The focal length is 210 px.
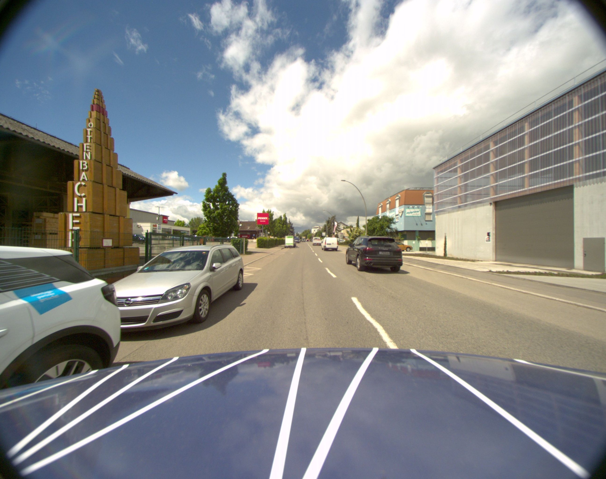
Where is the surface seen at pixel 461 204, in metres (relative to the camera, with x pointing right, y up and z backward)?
(18.78, 4.44, -25.46)

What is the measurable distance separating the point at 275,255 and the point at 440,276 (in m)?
16.9

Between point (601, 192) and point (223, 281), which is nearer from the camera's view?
point (223, 281)

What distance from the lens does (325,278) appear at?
877 cm

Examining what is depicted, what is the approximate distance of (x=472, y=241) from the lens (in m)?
23.9

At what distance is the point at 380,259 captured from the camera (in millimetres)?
8508

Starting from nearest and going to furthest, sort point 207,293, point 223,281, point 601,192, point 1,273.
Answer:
point 1,273 → point 207,293 → point 223,281 → point 601,192

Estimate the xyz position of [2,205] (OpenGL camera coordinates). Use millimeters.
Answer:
(-20561, 2507, -14497)

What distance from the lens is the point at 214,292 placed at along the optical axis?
15.5ft

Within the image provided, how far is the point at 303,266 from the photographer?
1331 cm

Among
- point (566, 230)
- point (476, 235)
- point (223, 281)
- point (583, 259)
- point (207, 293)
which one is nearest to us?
point (207, 293)

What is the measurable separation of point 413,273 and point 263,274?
7.36 metres

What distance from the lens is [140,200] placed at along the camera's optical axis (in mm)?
16994

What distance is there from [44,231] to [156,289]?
13095 mm

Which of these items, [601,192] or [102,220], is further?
[601,192]

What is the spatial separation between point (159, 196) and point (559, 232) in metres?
30.8

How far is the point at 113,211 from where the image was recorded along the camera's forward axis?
7.36 metres

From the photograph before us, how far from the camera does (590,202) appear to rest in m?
14.0

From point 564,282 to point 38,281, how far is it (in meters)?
13.9

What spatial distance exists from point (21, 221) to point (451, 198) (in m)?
40.6

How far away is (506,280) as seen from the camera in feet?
27.9

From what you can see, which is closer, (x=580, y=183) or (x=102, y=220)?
(x=102, y=220)

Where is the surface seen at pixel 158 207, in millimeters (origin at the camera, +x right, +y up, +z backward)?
(-24481, 5780, -35831)
